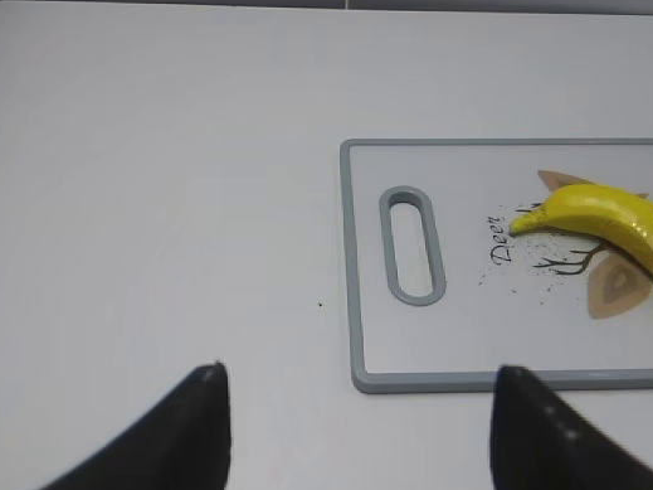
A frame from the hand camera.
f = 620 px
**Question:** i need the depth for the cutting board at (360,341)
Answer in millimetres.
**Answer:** 390 mm.

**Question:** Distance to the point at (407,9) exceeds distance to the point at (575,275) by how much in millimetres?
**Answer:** 252 mm.

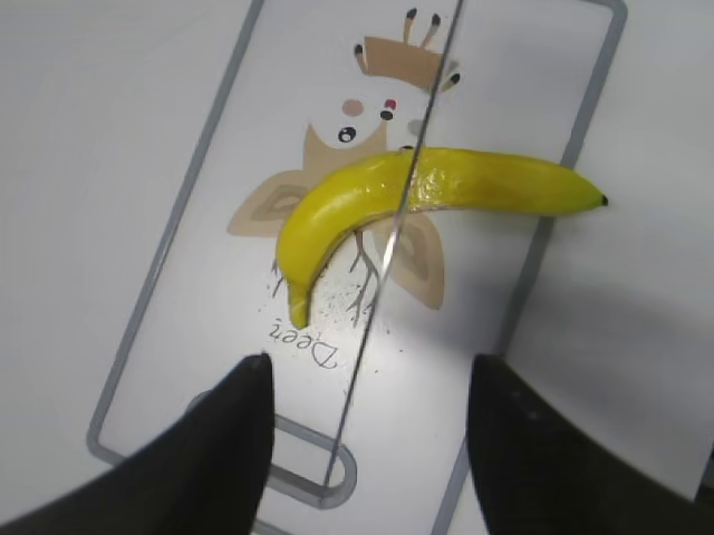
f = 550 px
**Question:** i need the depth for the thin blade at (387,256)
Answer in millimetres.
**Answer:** 326 mm.

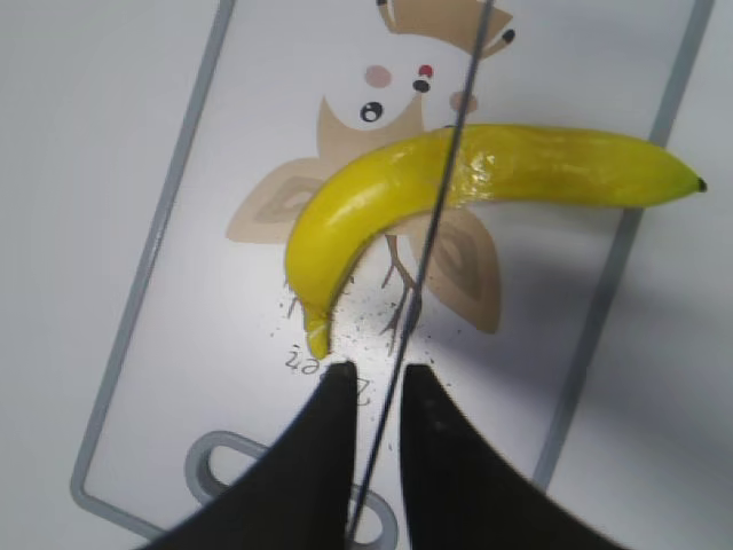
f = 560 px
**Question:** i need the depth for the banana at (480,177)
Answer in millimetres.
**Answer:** 236 mm.

